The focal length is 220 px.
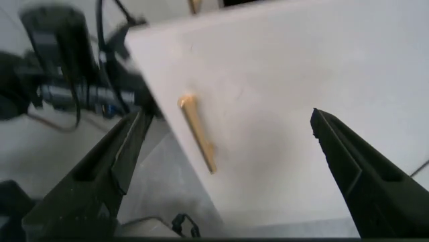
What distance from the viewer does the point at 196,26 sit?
18.3cm

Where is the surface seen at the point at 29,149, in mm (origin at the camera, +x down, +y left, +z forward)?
(88, 546, 649)

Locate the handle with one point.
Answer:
(198, 134)

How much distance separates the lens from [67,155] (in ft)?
2.46

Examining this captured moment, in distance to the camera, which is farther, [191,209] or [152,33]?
[191,209]

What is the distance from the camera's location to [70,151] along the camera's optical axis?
0.75m

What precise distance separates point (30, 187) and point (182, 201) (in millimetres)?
514

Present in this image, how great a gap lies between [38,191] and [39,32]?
2.295 feet

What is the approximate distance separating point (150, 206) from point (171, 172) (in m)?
0.16

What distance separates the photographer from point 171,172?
990 mm

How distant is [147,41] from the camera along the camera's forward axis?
187 mm

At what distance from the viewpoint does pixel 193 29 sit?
0.18 meters

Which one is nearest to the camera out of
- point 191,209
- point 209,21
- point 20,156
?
point 209,21

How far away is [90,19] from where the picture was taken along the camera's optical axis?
0.62 m

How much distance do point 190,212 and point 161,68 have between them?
0.78 metres

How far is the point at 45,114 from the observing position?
0.65 m

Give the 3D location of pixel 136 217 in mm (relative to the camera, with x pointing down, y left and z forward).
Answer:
(406, 321, 913)

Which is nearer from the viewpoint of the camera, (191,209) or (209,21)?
(209,21)
